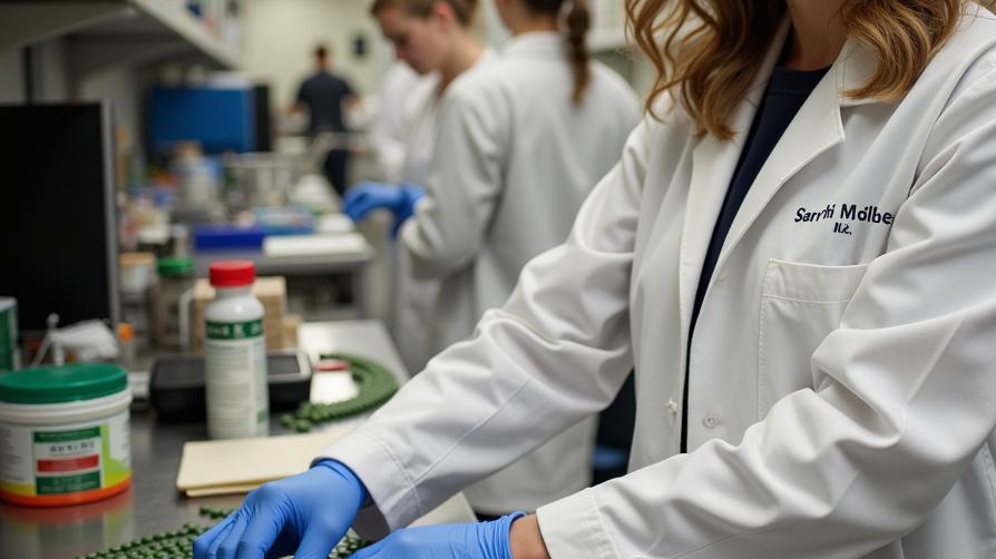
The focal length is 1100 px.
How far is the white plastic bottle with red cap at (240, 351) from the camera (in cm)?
142.1
